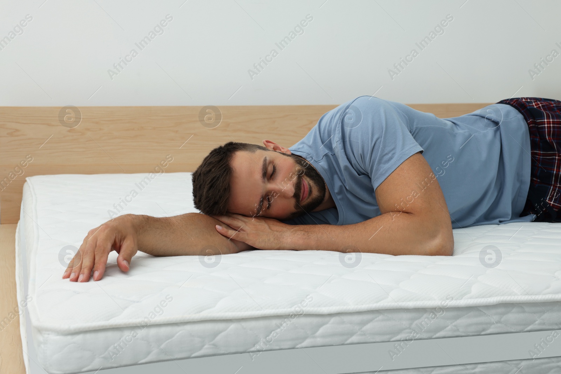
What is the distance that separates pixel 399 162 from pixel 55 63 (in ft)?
4.97

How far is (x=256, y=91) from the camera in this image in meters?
2.01

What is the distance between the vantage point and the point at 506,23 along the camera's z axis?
2264 millimetres

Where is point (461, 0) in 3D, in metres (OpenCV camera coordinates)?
(0.91, -0.93, 2.20)

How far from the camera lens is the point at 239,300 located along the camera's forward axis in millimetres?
616

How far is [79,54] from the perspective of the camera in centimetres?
179

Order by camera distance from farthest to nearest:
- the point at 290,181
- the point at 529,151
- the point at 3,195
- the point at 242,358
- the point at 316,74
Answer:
the point at 316,74, the point at 3,195, the point at 529,151, the point at 290,181, the point at 242,358

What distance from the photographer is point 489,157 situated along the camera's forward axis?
1143 millimetres

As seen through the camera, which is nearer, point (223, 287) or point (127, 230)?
point (223, 287)

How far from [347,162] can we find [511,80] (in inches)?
69.5

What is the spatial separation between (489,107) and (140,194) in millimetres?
1098

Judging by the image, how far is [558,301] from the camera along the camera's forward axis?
2.32 feet

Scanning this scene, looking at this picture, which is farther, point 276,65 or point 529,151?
point 276,65

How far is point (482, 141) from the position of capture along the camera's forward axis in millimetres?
1160

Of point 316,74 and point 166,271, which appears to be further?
point 316,74

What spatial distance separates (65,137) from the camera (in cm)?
178

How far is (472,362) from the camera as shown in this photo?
69cm

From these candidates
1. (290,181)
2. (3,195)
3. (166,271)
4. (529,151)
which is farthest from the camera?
(3,195)

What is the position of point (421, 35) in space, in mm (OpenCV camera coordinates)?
(700, -749, 2178)

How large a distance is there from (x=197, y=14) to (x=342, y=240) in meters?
1.38

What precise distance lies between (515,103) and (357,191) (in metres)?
0.59

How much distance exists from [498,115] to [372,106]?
457 millimetres

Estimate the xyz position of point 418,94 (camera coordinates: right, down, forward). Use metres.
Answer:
(0.70, -0.47, 2.22)
